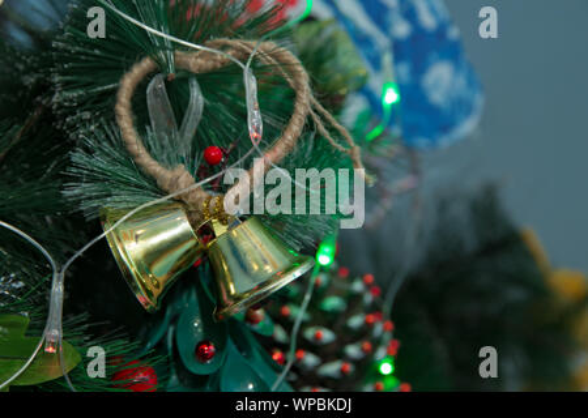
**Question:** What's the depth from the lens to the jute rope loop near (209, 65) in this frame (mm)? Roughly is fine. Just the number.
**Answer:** 322

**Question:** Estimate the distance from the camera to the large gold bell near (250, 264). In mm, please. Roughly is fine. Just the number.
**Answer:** 302

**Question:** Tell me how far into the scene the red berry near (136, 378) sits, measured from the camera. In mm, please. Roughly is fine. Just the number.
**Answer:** 318

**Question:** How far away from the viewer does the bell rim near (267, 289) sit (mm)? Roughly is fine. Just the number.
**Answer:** 297

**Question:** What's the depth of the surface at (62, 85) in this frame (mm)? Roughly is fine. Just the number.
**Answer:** 332

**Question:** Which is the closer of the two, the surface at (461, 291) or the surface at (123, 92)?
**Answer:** surface at (123, 92)

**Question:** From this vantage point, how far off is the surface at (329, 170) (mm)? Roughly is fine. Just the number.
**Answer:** 327

